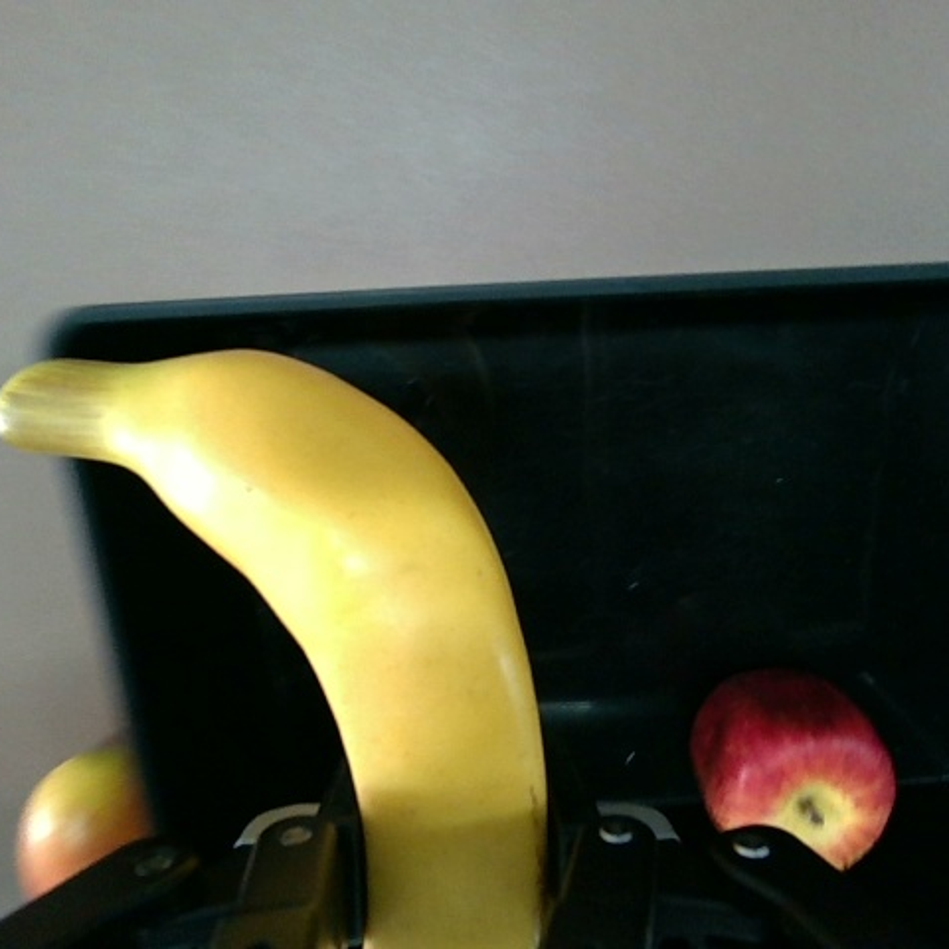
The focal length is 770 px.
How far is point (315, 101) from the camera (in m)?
0.256
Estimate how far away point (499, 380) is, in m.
0.285
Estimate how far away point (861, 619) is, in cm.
32.4
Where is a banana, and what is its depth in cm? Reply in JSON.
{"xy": [380, 633], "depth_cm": 11.1}
